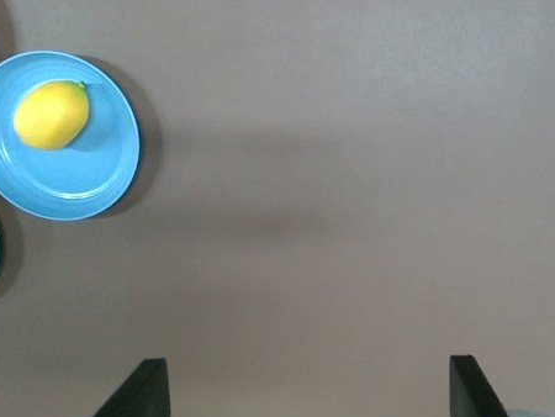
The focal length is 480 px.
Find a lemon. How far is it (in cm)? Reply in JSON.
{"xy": [49, 119], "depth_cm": 50.0}
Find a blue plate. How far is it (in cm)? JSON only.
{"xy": [72, 181], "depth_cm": 57.9}
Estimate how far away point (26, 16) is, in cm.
55.3
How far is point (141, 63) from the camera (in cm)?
56.3
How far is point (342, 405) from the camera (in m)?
0.653
